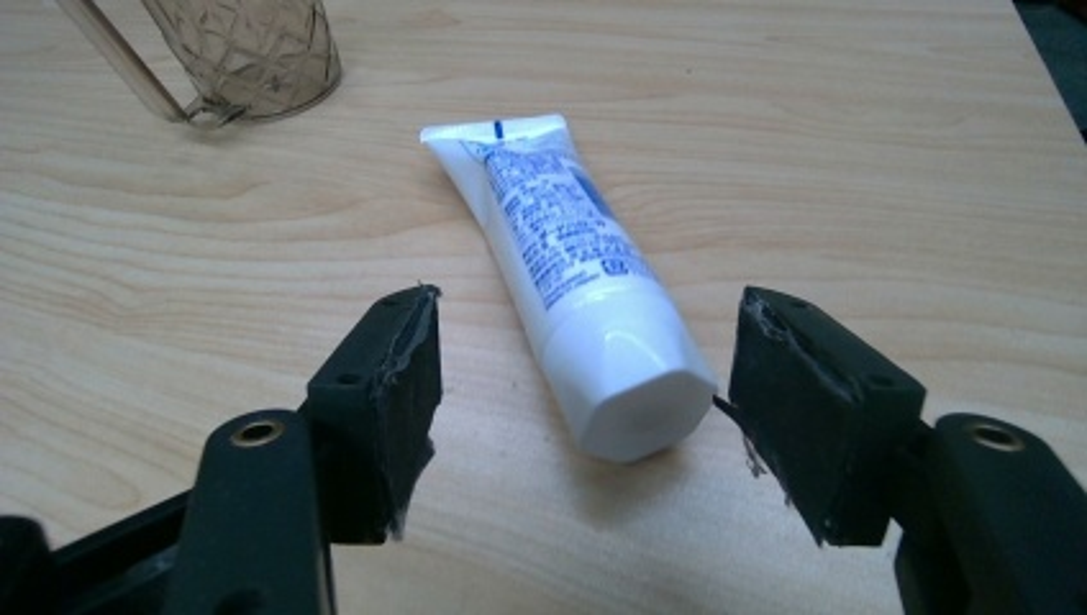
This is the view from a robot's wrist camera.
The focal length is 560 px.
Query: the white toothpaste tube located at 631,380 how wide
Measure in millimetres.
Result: 36mm.
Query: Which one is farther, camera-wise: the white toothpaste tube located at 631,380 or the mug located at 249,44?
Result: The mug.
